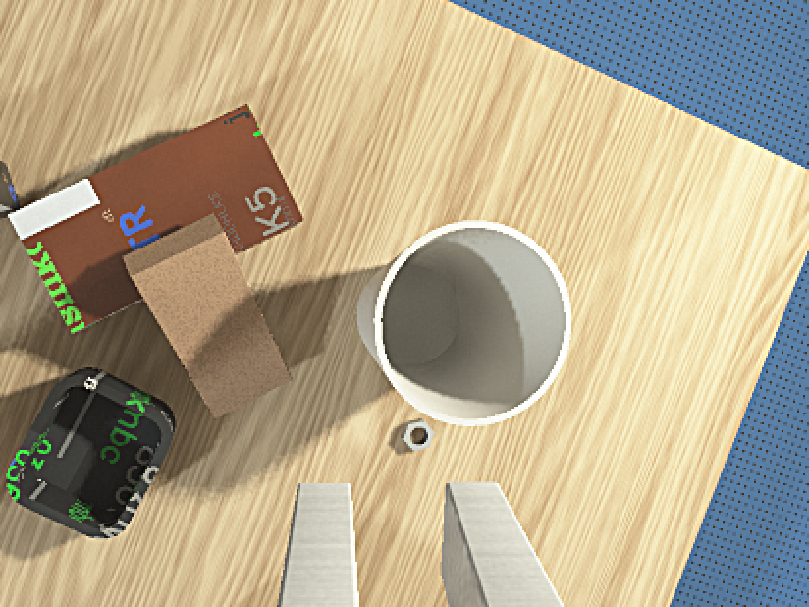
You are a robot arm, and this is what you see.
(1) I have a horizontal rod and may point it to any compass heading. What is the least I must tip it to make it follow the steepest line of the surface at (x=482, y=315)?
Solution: 83°
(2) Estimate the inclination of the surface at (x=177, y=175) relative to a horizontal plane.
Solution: 0°
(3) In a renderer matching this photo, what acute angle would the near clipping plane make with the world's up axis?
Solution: 76°
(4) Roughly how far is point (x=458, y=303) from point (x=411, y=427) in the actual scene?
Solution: 7.6 centimeters
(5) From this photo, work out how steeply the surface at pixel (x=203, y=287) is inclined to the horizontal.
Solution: 35°
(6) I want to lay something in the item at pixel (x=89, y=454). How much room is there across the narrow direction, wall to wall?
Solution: 5.4 centimeters
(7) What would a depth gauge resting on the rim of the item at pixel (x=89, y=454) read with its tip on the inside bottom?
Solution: 3.3 centimeters
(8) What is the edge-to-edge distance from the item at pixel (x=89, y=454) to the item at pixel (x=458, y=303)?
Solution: 10.8 centimeters
